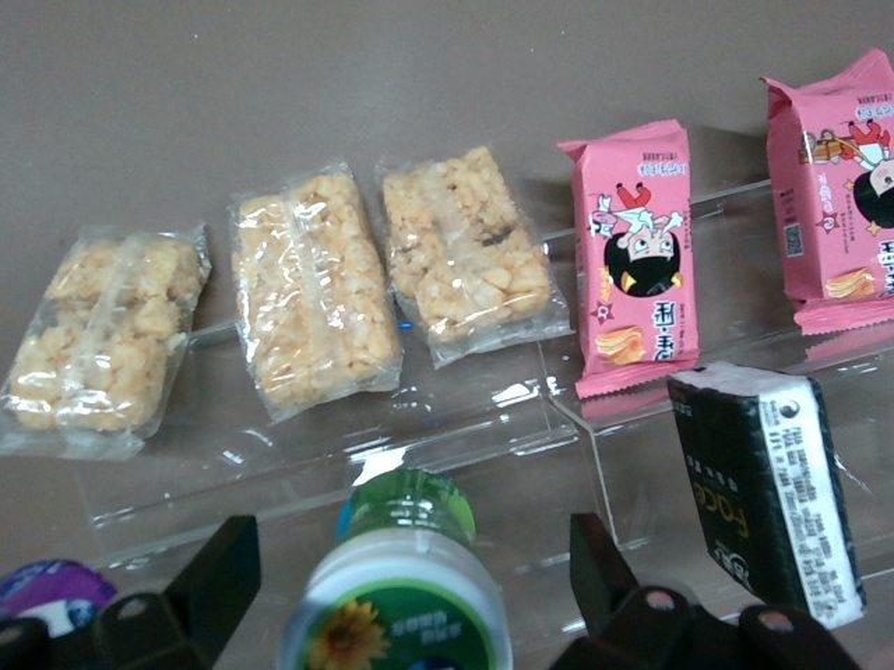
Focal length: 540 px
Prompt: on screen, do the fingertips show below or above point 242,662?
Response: above

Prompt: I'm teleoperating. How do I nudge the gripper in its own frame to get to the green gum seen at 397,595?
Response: 0.3 cm left, then 0.1 cm down, then 3.5 cm back

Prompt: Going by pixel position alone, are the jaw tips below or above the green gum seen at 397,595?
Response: above

